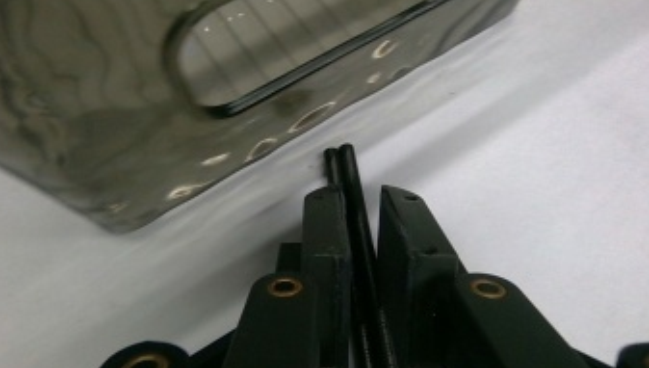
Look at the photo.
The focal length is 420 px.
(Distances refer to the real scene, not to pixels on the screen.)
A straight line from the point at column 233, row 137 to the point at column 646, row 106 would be 0.130 metres long.
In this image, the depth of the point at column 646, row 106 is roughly 0.134 metres.
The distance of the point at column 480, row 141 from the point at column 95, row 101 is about 0.104 metres.
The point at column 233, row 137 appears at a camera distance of 0.102 metres.
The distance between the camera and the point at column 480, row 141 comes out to 0.127 metres.
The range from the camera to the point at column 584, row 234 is 0.118 metres.
